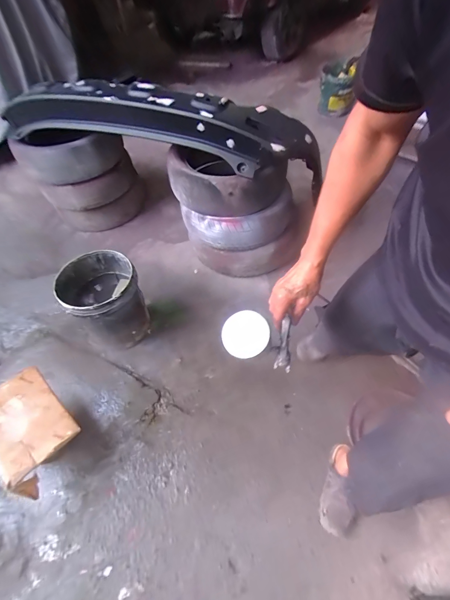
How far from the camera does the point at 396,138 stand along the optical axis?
0.400m

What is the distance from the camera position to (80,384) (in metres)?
1.224

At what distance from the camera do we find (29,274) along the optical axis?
1621 millimetres

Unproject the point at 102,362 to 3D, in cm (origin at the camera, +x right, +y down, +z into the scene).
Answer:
(-54.0, 27.6, 131.6)

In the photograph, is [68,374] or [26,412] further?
[68,374]

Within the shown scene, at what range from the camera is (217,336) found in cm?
134.9

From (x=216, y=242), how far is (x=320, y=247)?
90.2 cm

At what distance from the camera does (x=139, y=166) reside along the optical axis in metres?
2.013

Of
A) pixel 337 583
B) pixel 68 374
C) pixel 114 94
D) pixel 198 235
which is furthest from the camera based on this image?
pixel 198 235

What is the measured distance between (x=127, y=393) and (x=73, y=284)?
0.509 m

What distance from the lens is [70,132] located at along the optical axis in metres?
1.376

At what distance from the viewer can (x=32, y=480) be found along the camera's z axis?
2.921 ft

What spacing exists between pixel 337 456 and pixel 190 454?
509 millimetres

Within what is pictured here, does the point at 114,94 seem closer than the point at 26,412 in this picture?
No

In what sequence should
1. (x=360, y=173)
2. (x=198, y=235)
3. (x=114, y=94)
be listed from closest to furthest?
(x=360, y=173) < (x=114, y=94) < (x=198, y=235)

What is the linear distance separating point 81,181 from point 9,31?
0.907 meters

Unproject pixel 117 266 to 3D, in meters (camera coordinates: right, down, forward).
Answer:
(-0.470, -0.145, 1.305)

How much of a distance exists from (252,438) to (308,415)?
0.759 ft

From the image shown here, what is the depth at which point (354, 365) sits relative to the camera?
1.212 meters

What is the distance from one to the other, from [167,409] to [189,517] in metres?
0.356

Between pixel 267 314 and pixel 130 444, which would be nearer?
pixel 130 444

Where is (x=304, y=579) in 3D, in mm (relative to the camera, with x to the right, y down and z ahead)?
(225, 795, 849)

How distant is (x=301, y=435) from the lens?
110.8 centimetres
